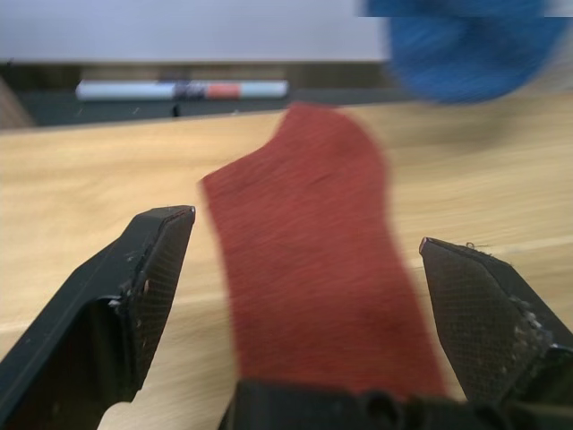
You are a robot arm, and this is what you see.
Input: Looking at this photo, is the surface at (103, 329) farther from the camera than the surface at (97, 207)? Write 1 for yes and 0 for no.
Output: 0
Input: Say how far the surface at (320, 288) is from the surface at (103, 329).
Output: Roughly 9.8 cm.
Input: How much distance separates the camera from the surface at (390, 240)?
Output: Roughly 16.1 cm.
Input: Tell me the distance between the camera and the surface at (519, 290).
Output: Roughly 7.0 cm.
